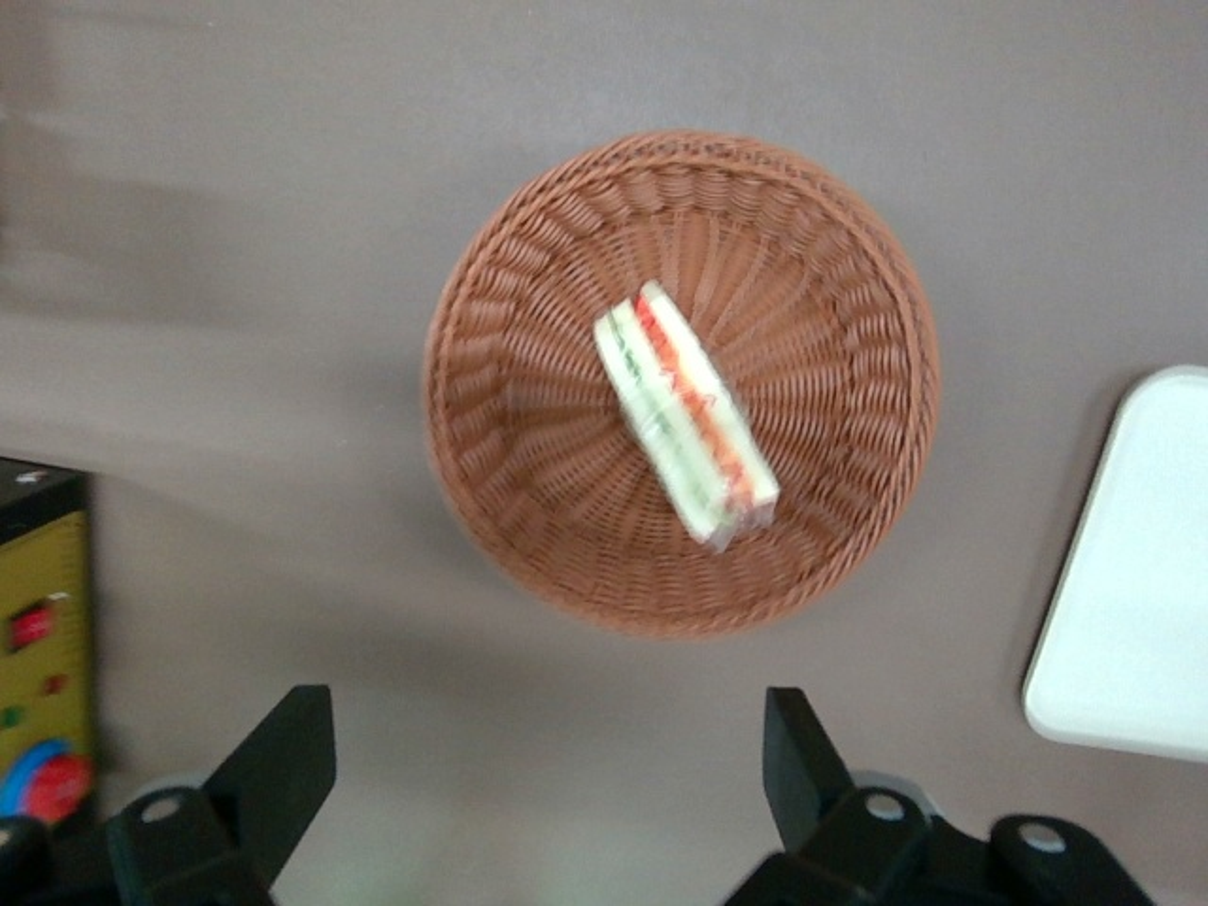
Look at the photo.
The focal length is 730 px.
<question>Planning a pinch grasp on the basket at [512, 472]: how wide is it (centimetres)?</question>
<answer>about 29.0 centimetres</answer>
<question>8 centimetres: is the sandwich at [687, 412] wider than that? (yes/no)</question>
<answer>no</answer>
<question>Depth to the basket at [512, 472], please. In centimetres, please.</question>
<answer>about 46.9 centimetres</answer>
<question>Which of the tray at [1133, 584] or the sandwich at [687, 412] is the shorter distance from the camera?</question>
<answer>the sandwich</answer>
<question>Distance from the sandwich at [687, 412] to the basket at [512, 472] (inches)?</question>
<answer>about 5.5 inches</answer>
